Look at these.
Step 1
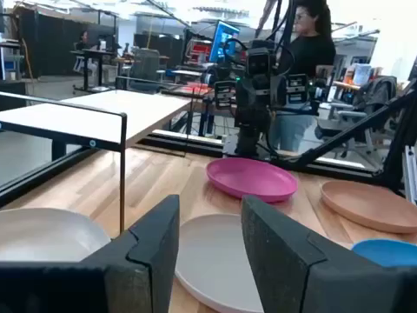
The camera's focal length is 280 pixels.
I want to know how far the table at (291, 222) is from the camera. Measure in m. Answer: 0.08
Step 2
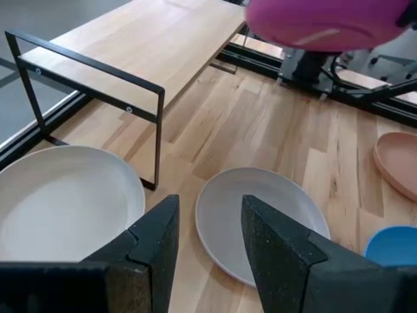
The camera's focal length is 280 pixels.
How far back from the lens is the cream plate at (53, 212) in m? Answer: 0.36
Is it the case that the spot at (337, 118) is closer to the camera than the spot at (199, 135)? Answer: nope
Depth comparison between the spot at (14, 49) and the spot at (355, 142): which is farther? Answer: spot at (355, 142)
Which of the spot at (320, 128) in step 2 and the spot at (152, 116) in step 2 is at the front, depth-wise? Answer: spot at (152, 116) in step 2
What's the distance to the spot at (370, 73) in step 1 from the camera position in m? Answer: 4.43
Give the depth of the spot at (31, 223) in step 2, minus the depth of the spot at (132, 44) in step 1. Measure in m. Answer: -4.19
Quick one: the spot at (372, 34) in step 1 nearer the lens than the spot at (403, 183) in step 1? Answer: nope
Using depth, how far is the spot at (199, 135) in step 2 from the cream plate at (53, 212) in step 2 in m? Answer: 0.27
